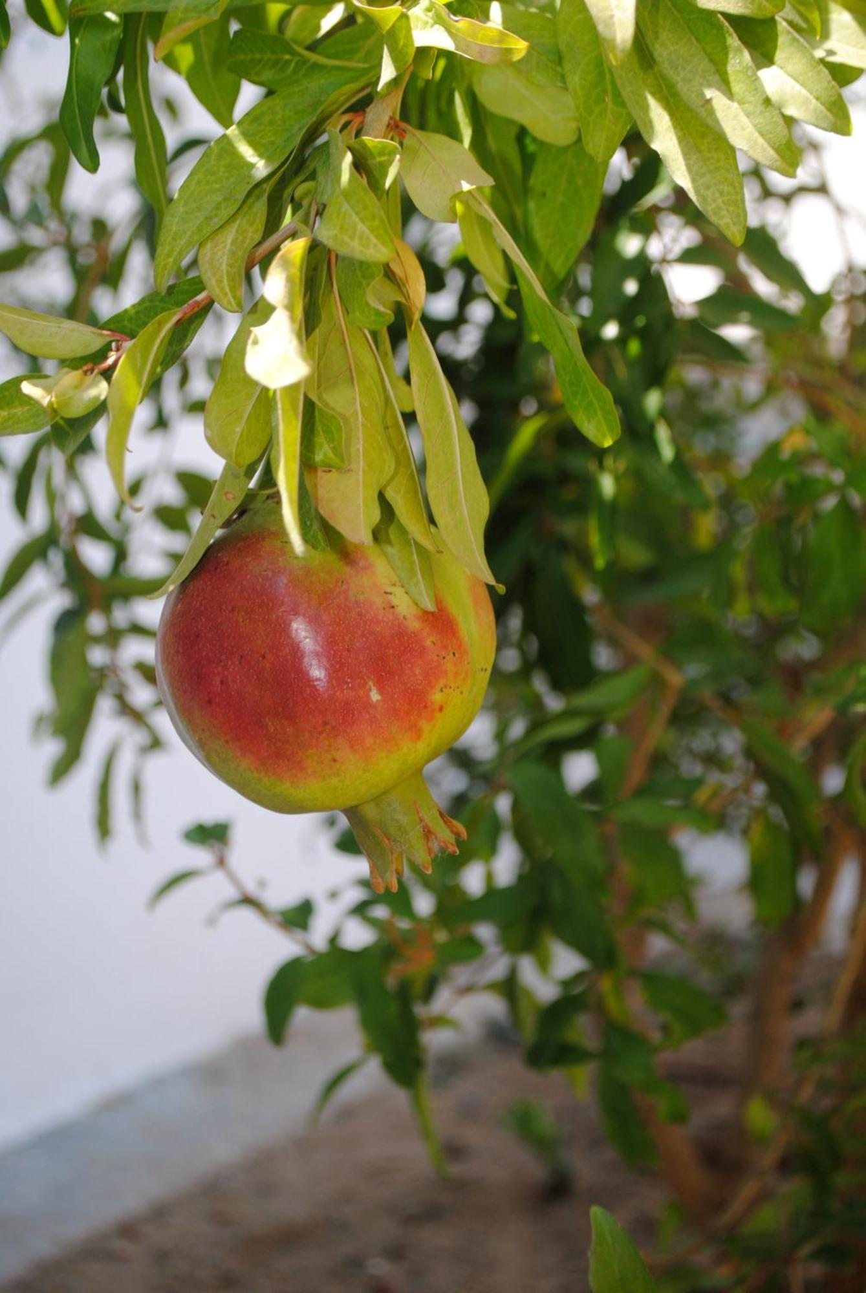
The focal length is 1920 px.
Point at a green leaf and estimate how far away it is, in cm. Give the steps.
Pixel: (447, 458)
Endpoints: (416, 323), (486, 582)
Span in pixels = sqrt((486 - 416)**2 + (582 - 323)**2) = 268 px
Physical span ~ 6.0 cm
Depth = focal length * physical span / span in pixels = 1920 * 6.0 / 268 = 43.0 cm
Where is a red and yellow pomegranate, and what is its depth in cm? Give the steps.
Pixel: (327, 683)
Endpoints: (195, 570), (463, 830)
Span in pixels = sqrt((463 - 195)**2 + (830 - 570)**2) = 373 px
Physical span ~ 8.4 cm
Depth = focal length * physical span / span in pixels = 1920 * 8.4 / 373 = 43.2 cm
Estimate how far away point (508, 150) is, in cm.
52.5
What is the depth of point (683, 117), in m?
0.440
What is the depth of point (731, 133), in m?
0.428
